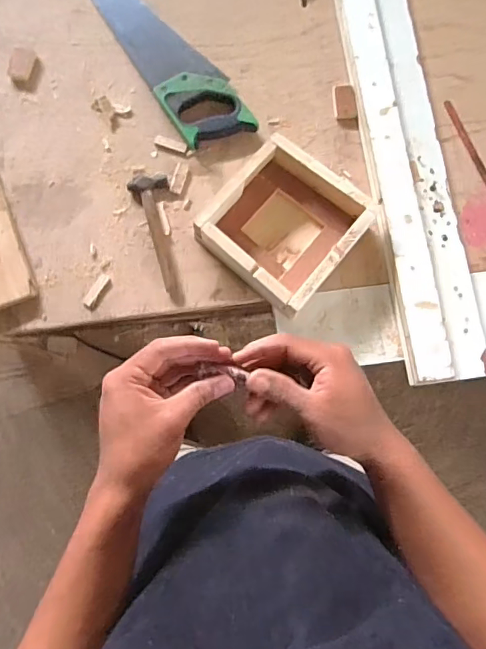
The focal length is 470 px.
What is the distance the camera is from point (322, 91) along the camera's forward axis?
2.527ft

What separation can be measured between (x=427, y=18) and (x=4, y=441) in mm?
1475

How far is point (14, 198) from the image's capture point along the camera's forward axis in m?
0.713

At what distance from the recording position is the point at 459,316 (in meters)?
0.708

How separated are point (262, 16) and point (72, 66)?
1.095 feet

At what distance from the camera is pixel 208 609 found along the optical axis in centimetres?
33.9

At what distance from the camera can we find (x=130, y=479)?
0.355m

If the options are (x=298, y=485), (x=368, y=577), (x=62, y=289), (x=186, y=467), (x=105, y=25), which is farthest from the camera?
(x=105, y=25)

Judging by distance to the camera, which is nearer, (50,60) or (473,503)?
(50,60)

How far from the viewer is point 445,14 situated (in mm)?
795

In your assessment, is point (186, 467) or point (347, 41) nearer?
point (186, 467)

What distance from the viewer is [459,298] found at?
711 mm

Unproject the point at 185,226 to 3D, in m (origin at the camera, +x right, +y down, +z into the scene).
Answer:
(-0.090, -0.152, 0.721)

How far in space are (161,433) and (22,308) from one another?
16.90 inches

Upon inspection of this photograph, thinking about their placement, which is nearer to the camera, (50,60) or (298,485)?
(298,485)

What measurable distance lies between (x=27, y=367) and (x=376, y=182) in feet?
3.732

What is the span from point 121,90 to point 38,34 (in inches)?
6.85

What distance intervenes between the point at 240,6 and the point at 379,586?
0.872 meters

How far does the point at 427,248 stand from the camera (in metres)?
0.707

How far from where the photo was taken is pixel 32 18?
75.7 cm

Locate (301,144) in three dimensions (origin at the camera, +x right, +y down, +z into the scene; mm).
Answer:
(96, -294, 754)

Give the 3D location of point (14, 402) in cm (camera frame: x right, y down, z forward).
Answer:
(-68.2, 23.1, 139.6)

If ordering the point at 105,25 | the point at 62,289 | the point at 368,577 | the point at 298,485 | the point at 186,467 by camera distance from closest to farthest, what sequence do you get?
1. the point at 368,577
2. the point at 298,485
3. the point at 186,467
4. the point at 62,289
5. the point at 105,25
